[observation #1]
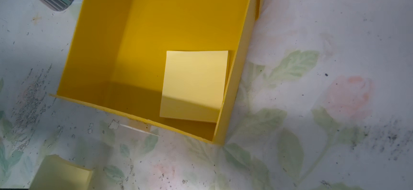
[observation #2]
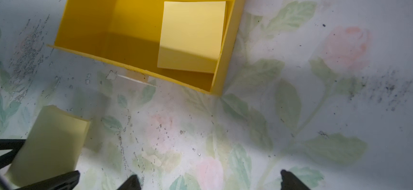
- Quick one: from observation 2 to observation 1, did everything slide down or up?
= down
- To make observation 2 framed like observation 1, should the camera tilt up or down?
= up
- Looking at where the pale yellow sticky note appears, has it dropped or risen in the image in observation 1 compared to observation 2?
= dropped
